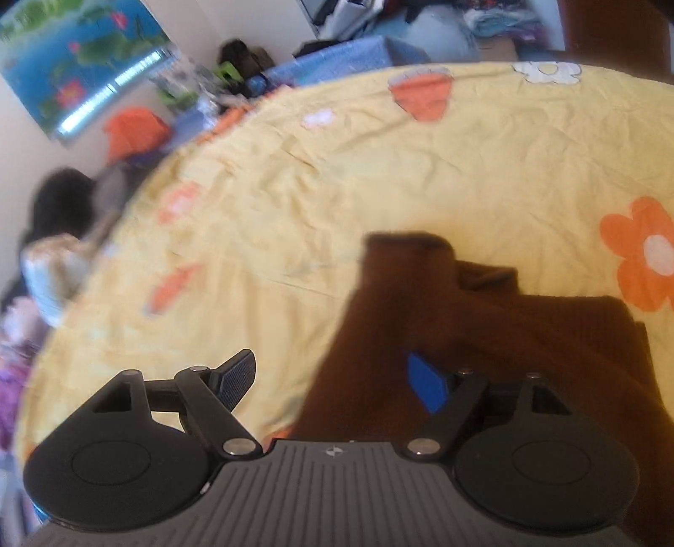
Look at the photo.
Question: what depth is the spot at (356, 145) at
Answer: around 0.323 m

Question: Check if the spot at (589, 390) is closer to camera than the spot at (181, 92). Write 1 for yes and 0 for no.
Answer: 1

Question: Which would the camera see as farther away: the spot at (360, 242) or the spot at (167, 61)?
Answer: the spot at (167, 61)

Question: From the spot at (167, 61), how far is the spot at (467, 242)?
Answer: around 2.563 m

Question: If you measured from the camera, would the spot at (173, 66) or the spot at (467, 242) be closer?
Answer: the spot at (467, 242)

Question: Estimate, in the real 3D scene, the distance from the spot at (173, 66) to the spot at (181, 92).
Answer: around 0.262 m

